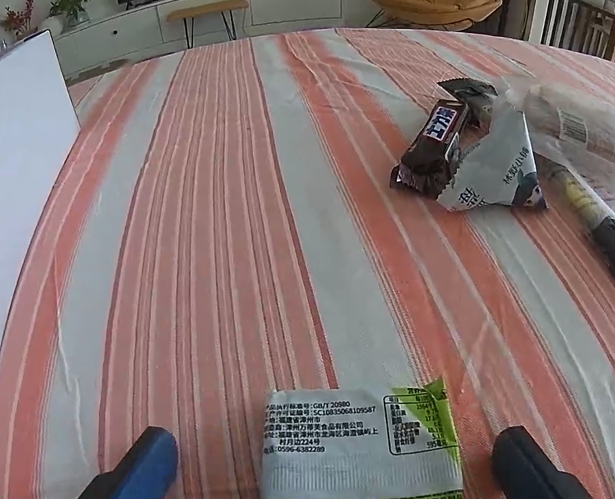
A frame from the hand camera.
Operator: camera-to-spot at (375, 48) minus camera-to-spot at (95, 127)?
(A) 99 mm
(B) 46 mm
(C) 212 mm
Robot: A
Operator: Next, the distance between the spot at (464, 102) and the spot at (375, 48).
(A) 1501 mm
(B) 391 mm
(C) 200 mm
(D) 766 mm
Robot: C
Operator: Estimate the camera's range to the spot at (593, 70).
(A) 220 mm
(B) 861 mm
(C) 435 mm
Robot: C
Operator: From where the camera is, is the spot at (172, 24) the more distant one compared to the spot at (588, 360)?
(A) No
(B) Yes
Robot: B
Operator: Looking at this photo, what's the depth of the spot at (372, 127)?
(A) 117 mm
(B) 248 mm
Robot: B
Operator: Is the spot at (464, 102) out past 500 mm from the camera?
(A) No
(B) Yes
Robot: A
